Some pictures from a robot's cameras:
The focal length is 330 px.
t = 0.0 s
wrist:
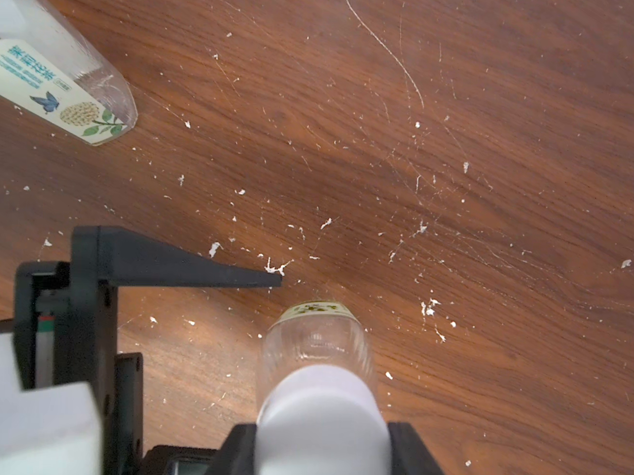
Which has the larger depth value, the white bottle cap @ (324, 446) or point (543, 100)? point (543, 100)
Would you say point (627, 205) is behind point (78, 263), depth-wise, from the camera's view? yes
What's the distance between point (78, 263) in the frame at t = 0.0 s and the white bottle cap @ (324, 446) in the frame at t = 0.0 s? 11.2 cm
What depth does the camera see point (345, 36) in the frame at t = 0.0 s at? 33.8 cm
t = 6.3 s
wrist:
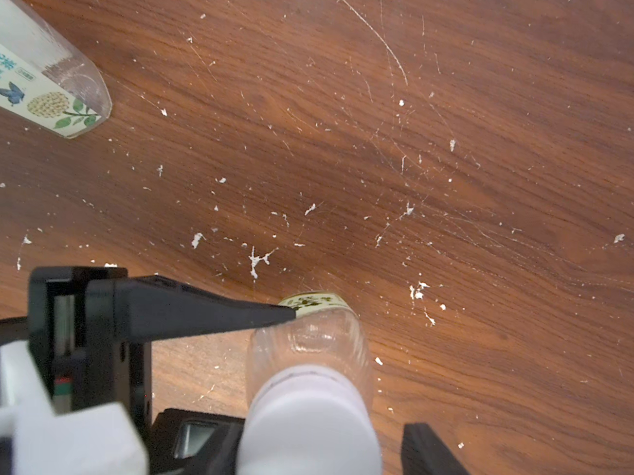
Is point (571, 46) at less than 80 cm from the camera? yes
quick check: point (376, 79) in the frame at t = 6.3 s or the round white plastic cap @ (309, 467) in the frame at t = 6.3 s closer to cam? the round white plastic cap @ (309, 467) in the frame at t = 6.3 s
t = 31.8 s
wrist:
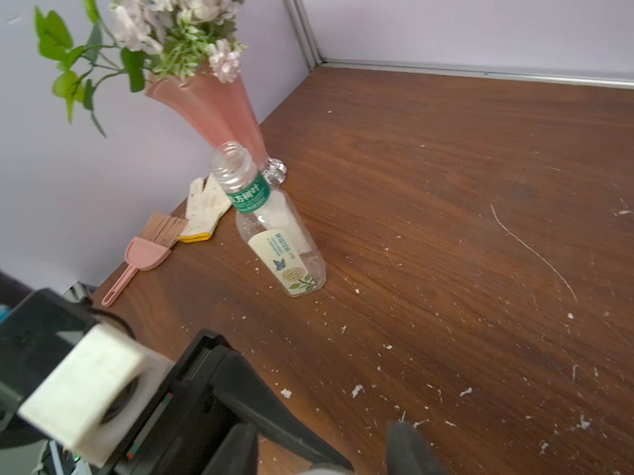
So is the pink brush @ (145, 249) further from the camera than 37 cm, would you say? yes
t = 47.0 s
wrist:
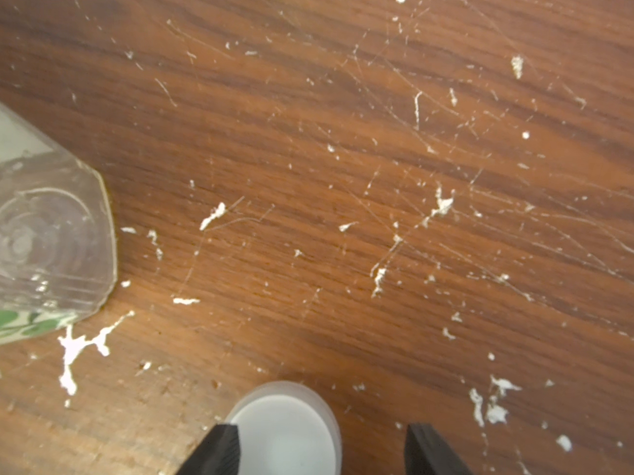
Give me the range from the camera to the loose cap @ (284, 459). 9.1 cm
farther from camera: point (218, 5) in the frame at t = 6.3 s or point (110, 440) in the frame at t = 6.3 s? point (218, 5) in the frame at t = 6.3 s
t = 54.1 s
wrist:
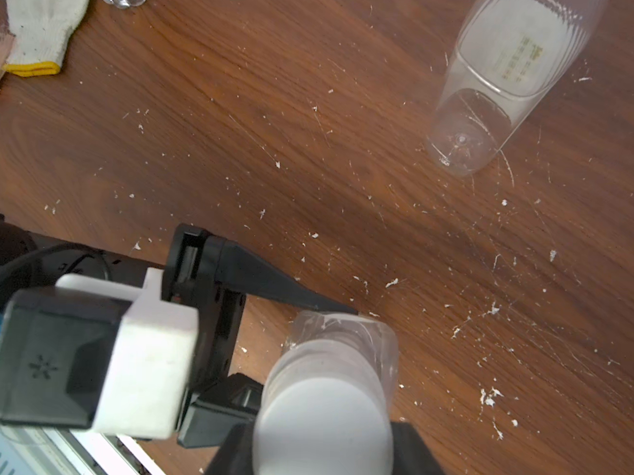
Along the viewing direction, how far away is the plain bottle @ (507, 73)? 19.5 cm
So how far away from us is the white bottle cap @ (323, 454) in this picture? 8.1 cm
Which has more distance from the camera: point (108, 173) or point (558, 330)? point (108, 173)
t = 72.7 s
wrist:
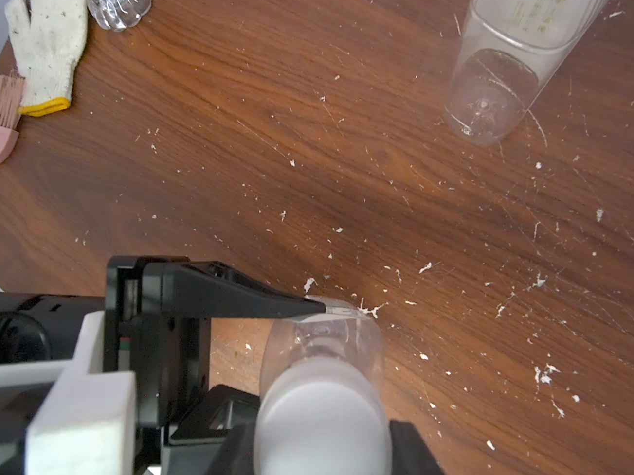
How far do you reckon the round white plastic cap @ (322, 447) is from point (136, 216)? 35.3 cm
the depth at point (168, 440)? 14.8 cm
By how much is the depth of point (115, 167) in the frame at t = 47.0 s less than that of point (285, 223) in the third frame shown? 22.2 cm
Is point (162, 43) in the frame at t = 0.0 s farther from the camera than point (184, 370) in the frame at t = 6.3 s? yes
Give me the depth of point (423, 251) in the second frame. 30.3 cm
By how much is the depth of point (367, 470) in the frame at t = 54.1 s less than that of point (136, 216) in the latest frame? 28.0 cm
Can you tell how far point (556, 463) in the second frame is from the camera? 28.7 cm
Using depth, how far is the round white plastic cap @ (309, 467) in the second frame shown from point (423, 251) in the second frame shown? 24.5 cm
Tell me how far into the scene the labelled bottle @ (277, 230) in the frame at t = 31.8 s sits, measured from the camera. 35.0 cm
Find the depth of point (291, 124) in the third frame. 71.5 cm
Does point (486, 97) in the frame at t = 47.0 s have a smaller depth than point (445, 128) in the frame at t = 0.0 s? yes
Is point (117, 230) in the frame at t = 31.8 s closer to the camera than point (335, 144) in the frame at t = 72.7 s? no
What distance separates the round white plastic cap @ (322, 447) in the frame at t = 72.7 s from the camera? 8.1 cm
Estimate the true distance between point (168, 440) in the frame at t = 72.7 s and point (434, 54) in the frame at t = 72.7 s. 35.9 cm
